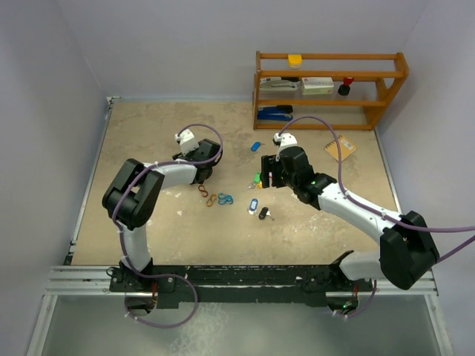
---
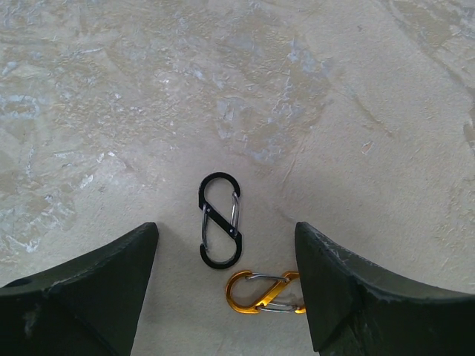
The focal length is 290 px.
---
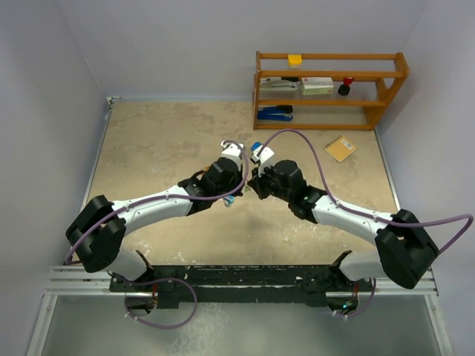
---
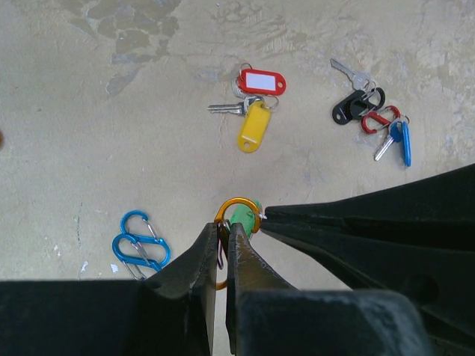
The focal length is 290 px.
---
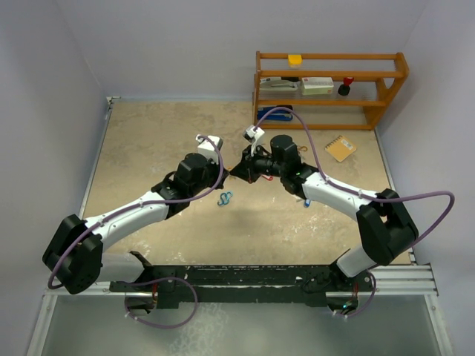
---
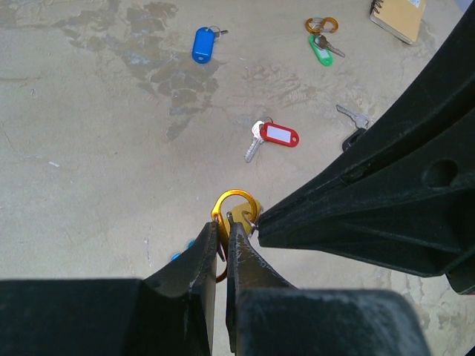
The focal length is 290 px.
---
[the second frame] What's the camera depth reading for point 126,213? 15.4 centimetres
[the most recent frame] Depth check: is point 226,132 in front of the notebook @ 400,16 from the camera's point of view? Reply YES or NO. YES
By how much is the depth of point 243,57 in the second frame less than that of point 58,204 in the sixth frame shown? 8.9 centimetres
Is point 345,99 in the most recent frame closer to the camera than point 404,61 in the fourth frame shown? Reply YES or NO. NO
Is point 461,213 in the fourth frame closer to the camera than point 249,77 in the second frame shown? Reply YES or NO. YES
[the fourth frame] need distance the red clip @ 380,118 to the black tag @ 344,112 4.3 centimetres
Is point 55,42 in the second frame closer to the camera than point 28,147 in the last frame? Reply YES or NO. YES
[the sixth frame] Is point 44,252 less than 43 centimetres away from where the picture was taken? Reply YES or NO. YES
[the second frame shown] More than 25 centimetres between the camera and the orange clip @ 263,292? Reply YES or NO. NO
